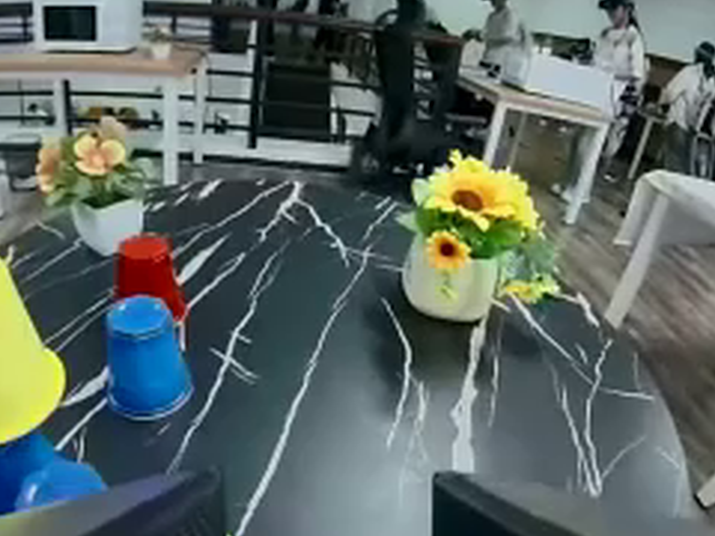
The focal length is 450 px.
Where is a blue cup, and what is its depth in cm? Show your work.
Position in the image: (141, 332)
Edge pixels: (109, 358), (181, 355)
Apparent size = sqrt((181 - 109)^2 + (358 - 355)^2) = 72 px
Real size: about 5.5 cm
Depth = focal length * real size / apparent size = 450 * 5.5 / 72 = 34.4 cm
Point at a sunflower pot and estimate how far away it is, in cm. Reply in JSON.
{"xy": [445, 293], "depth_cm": 43.8}
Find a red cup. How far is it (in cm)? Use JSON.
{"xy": [147, 272], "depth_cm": 40.0}
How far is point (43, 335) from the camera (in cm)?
39.5
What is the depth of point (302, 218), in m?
0.684
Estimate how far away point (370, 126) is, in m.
2.422
